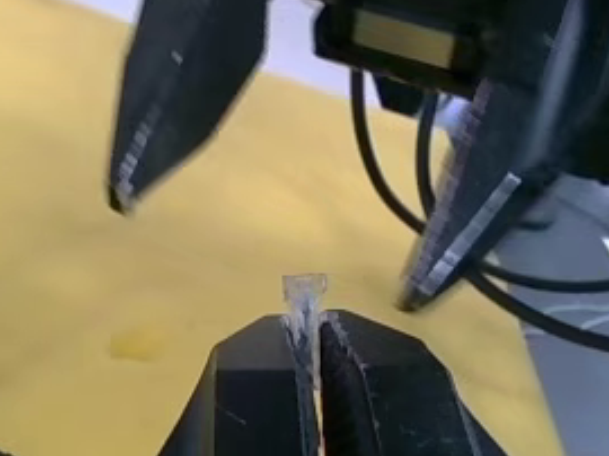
<question>If I'm looking through this camera, how far away is pixel <294, 400>?</question>
<answer>0.074 m.</answer>
<question>From the camera, how far is the small pale fuse @ <303, 301>?</question>
<answer>The camera is 0.099 m from the small pale fuse @ <303, 301>.</answer>
<question>distance from camera to pixel <224, 75>?</question>
<answer>0.158 m.</answer>
<question>Pixel <404, 55> — depth?</question>
<answer>Approximately 0.173 m.</answer>
<question>What's the depth of pixel <328, 222> in this frame?</question>
<answer>Somewhere near 0.380 m.</answer>
